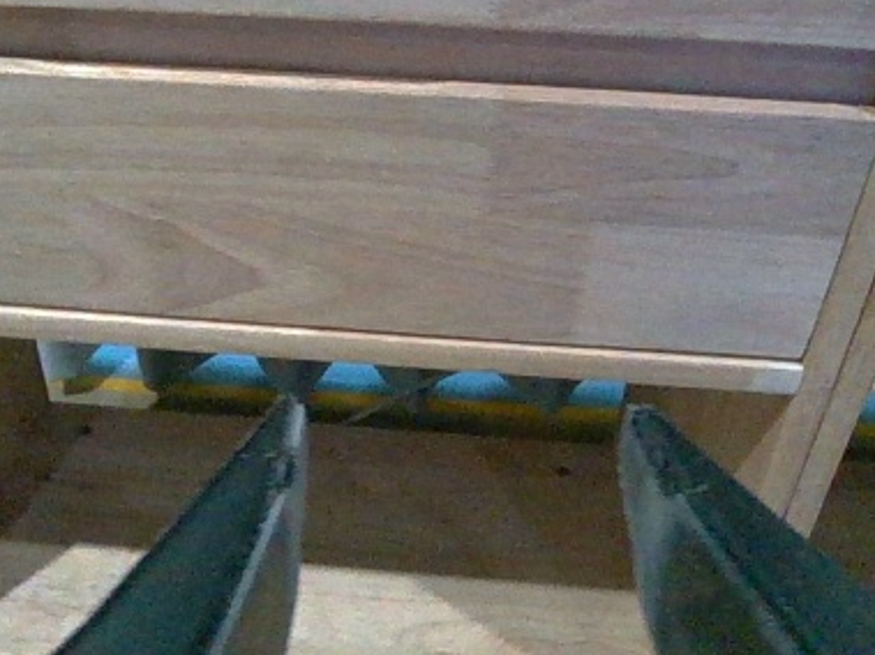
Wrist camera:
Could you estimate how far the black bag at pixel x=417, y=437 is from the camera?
This image doesn't seem to have a black bag in it.

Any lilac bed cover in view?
No.

At which pixel can you see any drawer fronts, and how far away, in centimeters?
x=262, y=197, 42 centimeters

